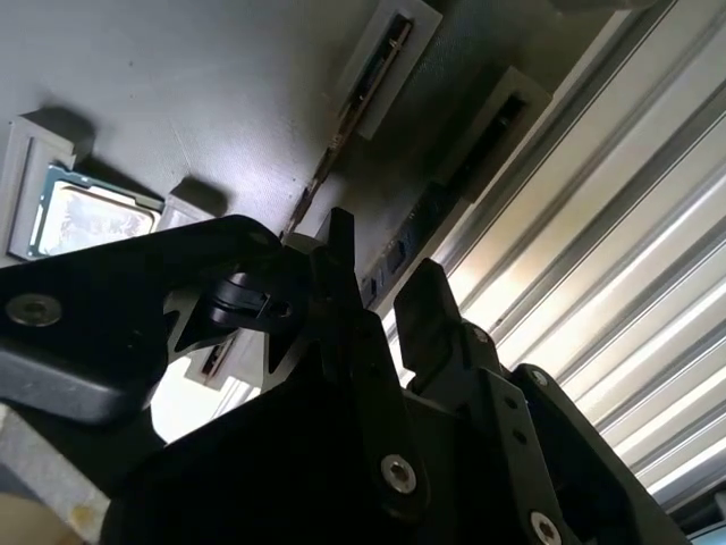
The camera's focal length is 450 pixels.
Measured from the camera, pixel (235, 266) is ten centimetres away.
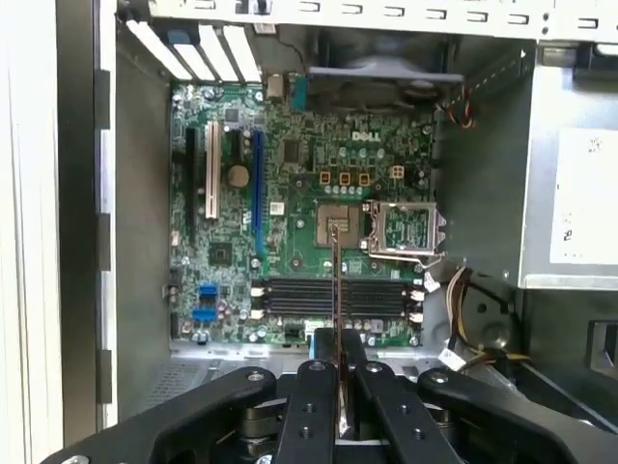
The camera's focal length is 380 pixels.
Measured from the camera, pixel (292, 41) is twenty-two centimetres away.
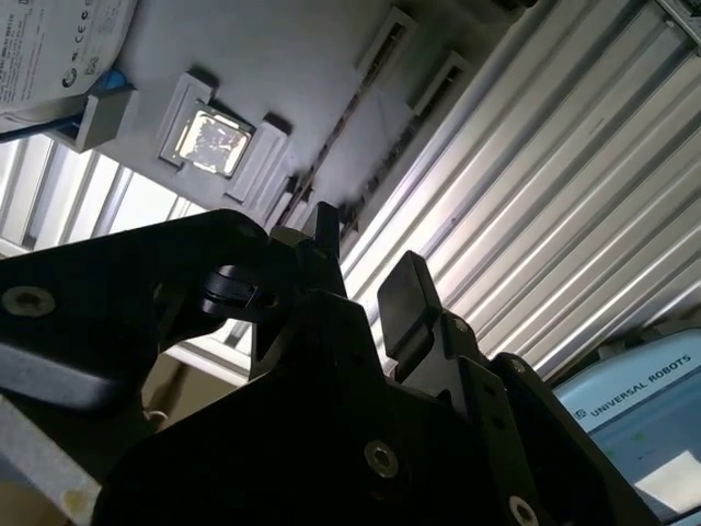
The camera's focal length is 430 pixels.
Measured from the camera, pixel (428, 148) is twenty-seven centimetres away.
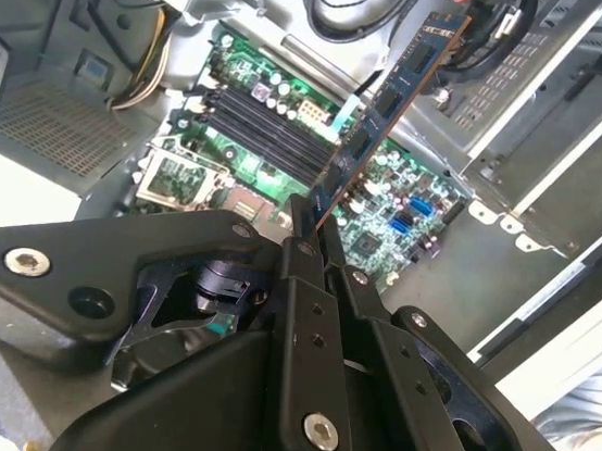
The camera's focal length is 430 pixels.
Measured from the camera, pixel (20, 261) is seven centimetres away.
